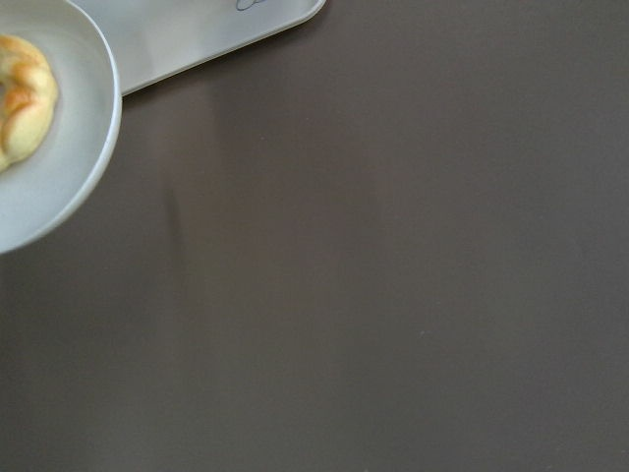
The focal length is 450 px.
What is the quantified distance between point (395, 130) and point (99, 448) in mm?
409

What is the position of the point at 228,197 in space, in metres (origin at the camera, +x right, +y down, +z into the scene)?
(-0.077, -0.033, 0.401)

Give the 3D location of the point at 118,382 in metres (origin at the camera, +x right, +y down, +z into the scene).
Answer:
(-0.190, 0.142, 0.437)

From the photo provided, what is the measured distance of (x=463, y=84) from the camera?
0.339 meters

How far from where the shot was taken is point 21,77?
0.286 meters

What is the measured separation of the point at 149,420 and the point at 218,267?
16.1cm

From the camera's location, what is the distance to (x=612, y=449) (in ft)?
0.997

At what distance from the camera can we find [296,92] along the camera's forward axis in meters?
0.382

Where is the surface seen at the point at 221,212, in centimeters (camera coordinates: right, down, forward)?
(-8.4, -1.9, 40.3)

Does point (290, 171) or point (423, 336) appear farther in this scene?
point (290, 171)

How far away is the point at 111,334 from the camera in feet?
1.445

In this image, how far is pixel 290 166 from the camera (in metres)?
0.382

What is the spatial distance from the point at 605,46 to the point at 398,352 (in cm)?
26.2

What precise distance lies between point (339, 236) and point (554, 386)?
0.188 meters

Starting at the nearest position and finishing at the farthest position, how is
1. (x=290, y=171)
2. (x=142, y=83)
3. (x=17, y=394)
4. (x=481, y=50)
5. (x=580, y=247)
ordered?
(x=580, y=247) → (x=481, y=50) → (x=290, y=171) → (x=142, y=83) → (x=17, y=394)

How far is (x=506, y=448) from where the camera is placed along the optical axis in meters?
0.326

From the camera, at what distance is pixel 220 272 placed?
1.322 feet

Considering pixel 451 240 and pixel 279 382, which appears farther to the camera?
pixel 279 382

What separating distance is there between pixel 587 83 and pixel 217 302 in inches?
13.11

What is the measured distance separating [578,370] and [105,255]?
0.414m

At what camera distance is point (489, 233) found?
0.332 m

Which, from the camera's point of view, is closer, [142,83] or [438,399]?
[438,399]

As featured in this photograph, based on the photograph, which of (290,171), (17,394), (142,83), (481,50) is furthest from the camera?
(17,394)
